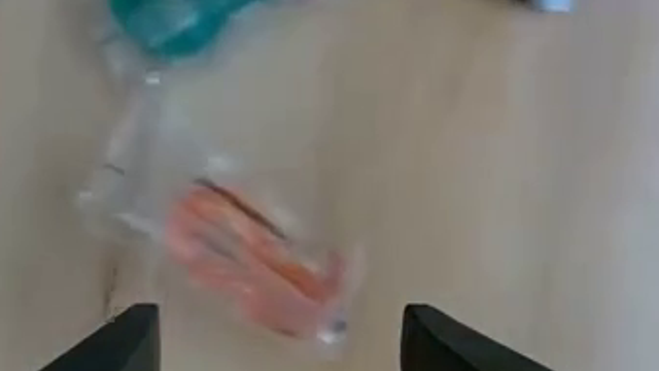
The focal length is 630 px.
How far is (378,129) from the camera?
6.78 inches

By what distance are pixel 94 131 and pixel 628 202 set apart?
14.6 centimetres

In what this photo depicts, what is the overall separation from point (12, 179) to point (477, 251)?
122 mm

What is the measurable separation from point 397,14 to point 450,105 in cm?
2.8

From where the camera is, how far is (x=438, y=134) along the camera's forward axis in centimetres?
17.6

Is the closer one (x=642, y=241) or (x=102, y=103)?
(x=102, y=103)

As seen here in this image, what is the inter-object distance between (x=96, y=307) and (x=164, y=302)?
17mm

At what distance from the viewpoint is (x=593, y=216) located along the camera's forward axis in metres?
0.18

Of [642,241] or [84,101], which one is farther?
[642,241]

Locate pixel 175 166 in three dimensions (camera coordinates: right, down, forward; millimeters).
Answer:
(-39, -5, 158)

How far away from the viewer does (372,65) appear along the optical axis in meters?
0.17

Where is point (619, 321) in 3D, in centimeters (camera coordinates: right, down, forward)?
(7.8, 3.8, 18.3)

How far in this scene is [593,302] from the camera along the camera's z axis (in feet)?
0.60

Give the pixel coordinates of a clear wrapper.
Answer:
(249, 267)

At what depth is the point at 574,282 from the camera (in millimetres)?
181

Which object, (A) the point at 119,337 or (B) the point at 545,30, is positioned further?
(B) the point at 545,30

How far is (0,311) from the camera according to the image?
14.5 cm

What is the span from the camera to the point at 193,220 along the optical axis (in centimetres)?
15.8
